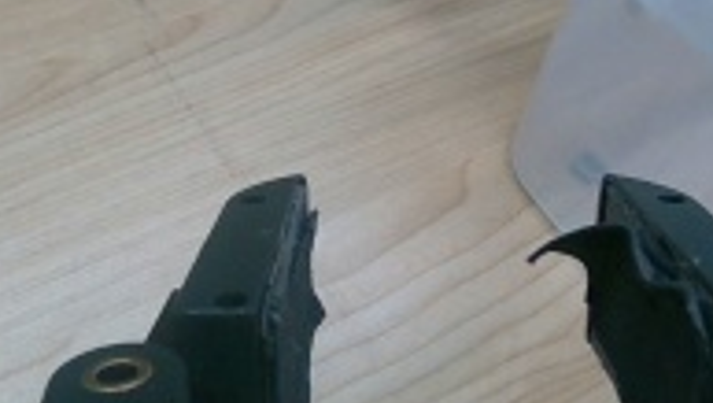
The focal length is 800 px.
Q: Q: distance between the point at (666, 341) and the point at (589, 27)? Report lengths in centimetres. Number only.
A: 14.5
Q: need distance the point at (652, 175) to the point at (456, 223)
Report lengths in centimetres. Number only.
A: 6.4
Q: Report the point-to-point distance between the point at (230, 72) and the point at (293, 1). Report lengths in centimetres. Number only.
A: 4.2
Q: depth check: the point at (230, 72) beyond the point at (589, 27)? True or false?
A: True.
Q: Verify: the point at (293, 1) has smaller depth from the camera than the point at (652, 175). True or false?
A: False.
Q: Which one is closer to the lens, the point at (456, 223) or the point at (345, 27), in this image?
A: point at (456, 223)
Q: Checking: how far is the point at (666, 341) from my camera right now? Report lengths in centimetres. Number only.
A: 8.7
